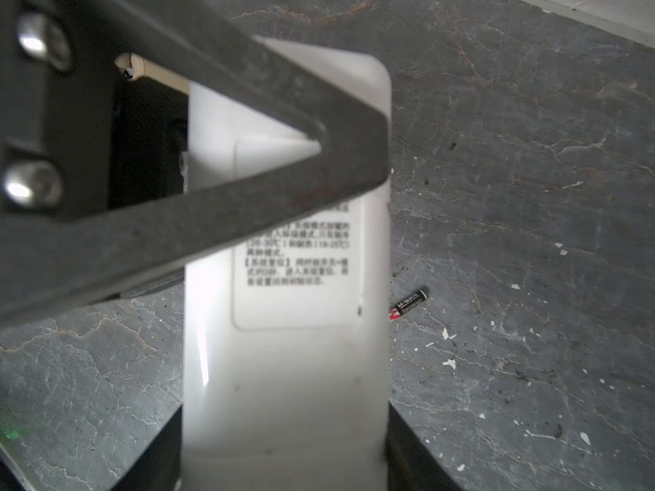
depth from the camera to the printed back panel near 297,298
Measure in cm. approximately 6.4 cm
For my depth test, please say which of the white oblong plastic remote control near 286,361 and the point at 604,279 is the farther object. the point at 604,279
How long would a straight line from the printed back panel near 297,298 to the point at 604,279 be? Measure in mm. approximately 333 mm
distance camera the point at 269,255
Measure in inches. approximately 2.4 in
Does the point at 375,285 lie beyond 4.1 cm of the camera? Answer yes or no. yes
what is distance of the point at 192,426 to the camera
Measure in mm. approximately 58 mm
